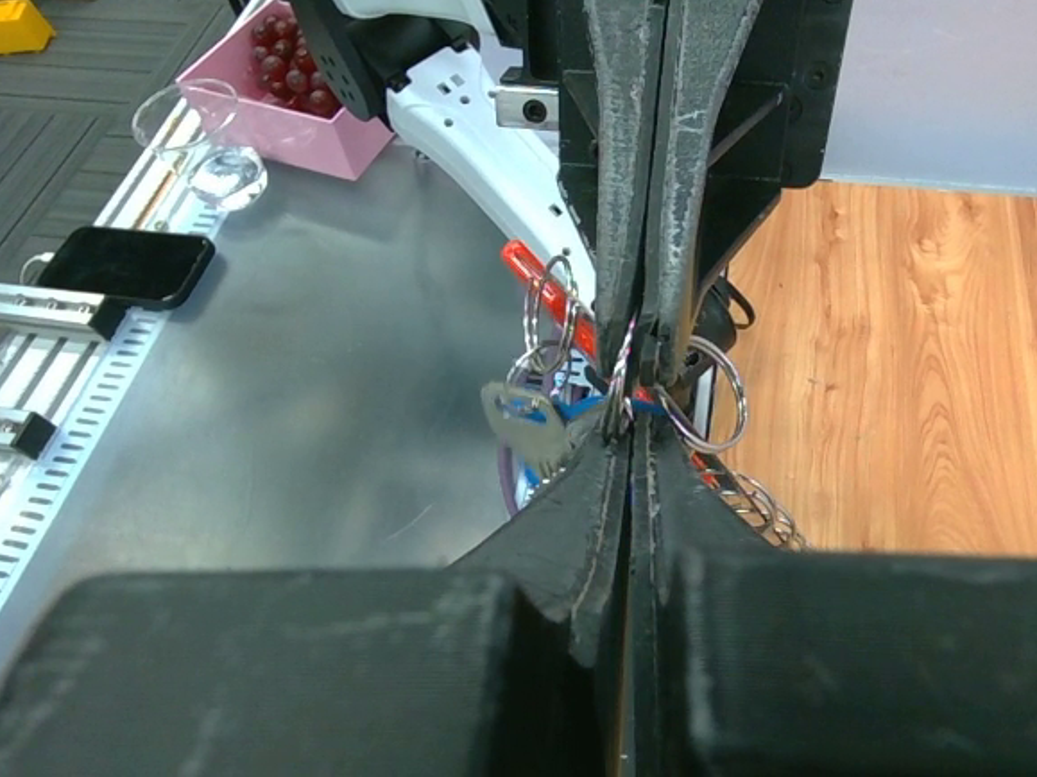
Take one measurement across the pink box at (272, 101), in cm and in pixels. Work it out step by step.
Actual size ~ 18.6 cm
Opposite edges: (204, 53), (364, 168)
Size in the image = sqrt((364 - 204)**2 + (168 - 53)**2) = 197 px
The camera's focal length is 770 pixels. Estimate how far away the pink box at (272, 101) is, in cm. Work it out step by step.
Depth = focal length * actual size / size in the image = 770 * 18.6 / 197 = 72.7 cm
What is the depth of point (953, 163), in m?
0.725
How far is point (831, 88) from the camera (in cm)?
16.8
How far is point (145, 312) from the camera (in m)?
0.659
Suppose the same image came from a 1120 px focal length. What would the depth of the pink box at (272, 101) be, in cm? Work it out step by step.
Depth = focal length * actual size / size in the image = 1120 * 18.6 / 197 = 105.7 cm
